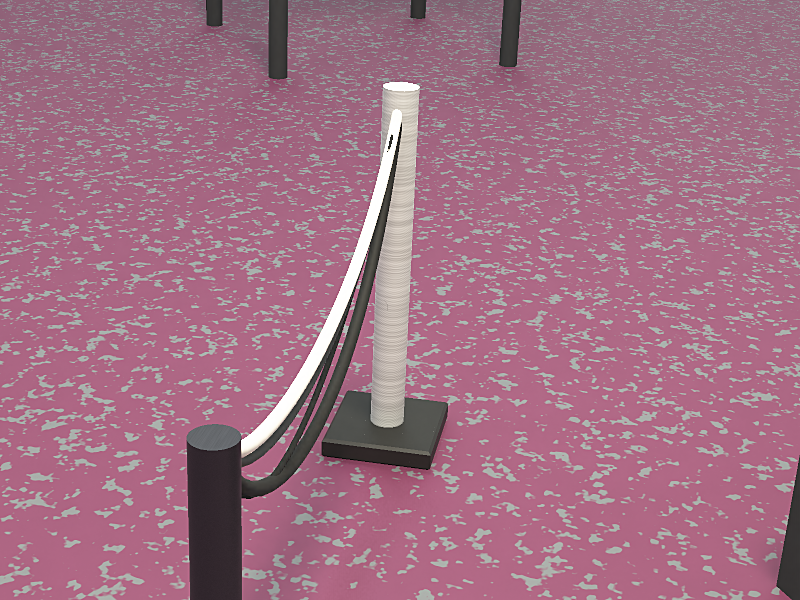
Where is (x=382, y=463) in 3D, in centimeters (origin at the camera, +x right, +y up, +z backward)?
(-1.3, -11.8, -97.1)

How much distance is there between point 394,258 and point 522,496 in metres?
0.19

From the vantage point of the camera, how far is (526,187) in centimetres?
157.6

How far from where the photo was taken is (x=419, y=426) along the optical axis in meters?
1.00

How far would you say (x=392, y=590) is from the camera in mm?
831

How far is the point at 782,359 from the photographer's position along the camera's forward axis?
3.826ft

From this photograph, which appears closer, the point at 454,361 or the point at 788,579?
the point at 788,579

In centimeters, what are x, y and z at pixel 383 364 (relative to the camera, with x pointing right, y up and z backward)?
(-1.2, -4.6, -97.3)

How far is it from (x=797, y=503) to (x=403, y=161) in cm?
33.6

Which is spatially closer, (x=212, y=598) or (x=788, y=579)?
(x=212, y=598)

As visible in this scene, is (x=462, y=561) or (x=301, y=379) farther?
(x=462, y=561)

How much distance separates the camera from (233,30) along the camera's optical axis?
2.30 meters

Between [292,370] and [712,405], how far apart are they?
1.115 feet

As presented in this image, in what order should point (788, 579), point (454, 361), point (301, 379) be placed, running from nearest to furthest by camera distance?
point (301, 379), point (788, 579), point (454, 361)

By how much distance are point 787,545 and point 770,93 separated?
133.6 cm

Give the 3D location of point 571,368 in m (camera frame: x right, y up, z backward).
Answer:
(0.144, -0.057, -1.132)

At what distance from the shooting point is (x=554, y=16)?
2.53m

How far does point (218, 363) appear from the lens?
43.82 inches

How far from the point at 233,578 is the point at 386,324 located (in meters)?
0.41

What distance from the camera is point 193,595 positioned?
57.6 centimetres

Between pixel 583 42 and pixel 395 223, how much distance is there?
1488mm

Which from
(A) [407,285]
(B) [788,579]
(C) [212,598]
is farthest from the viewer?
(A) [407,285]

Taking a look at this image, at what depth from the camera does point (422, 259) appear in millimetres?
1349
